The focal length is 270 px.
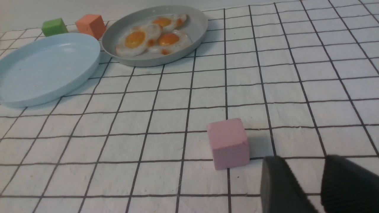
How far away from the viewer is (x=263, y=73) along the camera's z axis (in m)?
0.37

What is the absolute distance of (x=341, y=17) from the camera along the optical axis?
0.44 meters

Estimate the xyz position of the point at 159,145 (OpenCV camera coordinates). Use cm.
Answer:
(-4.1, 3.9, 30.7)

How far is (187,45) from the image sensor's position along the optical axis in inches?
17.47

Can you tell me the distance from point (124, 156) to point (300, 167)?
0.611 feet

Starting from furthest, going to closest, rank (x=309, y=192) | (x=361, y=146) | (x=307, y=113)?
(x=307, y=113) > (x=361, y=146) > (x=309, y=192)

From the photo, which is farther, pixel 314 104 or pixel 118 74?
pixel 118 74

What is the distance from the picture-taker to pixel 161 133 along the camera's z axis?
319 mm

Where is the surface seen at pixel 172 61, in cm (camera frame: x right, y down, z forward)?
(-3.6, -7.9, 42.3)

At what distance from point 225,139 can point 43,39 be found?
0.43 m

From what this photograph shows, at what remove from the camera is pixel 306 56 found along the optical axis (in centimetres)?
38.0

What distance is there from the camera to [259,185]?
0.25 metres

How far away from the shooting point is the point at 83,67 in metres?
0.44

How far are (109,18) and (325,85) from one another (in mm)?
453

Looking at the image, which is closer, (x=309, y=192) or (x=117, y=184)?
(x=309, y=192)

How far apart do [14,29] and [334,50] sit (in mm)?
666

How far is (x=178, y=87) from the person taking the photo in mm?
376

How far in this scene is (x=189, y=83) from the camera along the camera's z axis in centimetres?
38.1

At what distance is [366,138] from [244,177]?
128 mm

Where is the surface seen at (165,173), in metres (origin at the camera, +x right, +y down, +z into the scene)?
(-0.031, 0.064, 0.278)

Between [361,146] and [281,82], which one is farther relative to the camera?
[281,82]

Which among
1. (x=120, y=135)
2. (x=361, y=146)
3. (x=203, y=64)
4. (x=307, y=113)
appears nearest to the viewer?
(x=361, y=146)

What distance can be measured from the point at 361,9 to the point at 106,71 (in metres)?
0.43
